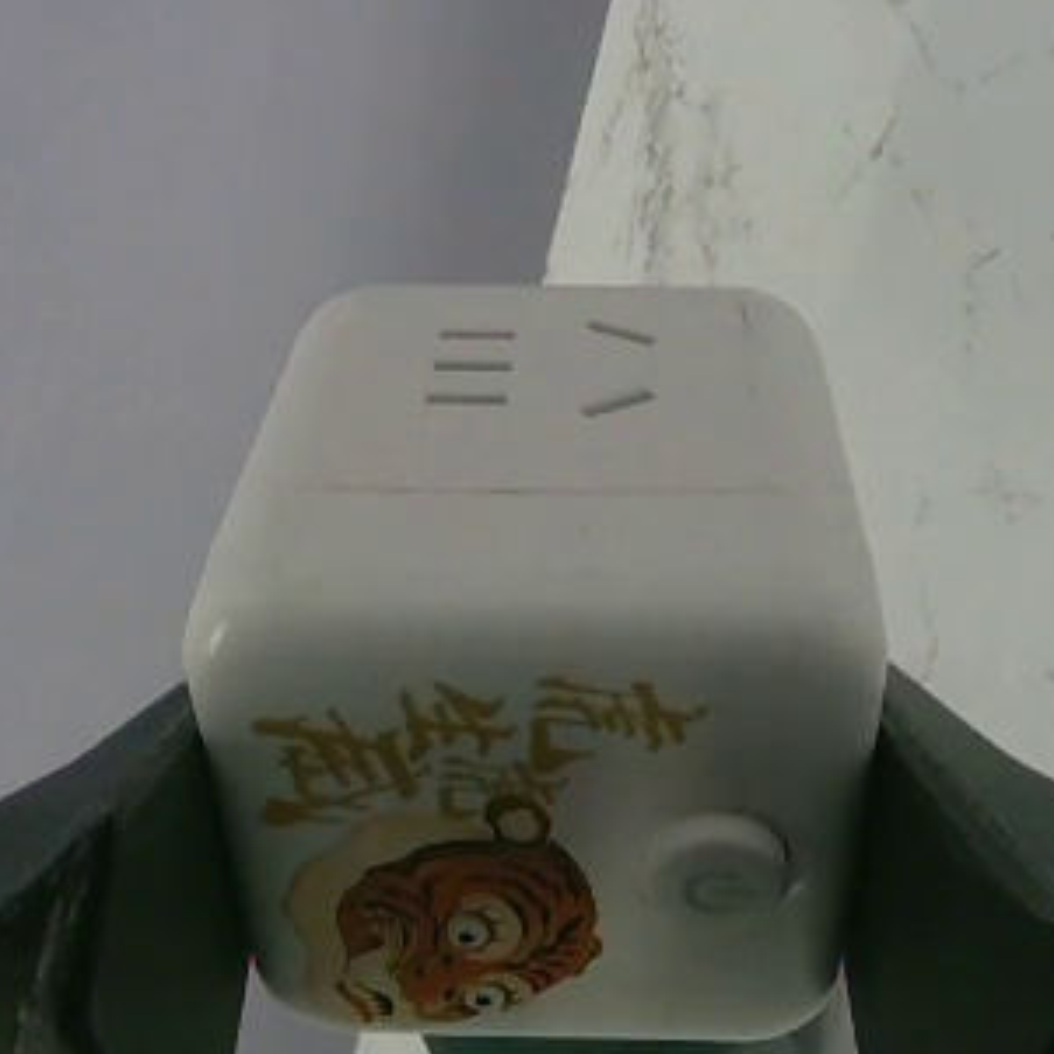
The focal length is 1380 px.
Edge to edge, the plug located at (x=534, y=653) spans 2 inches.
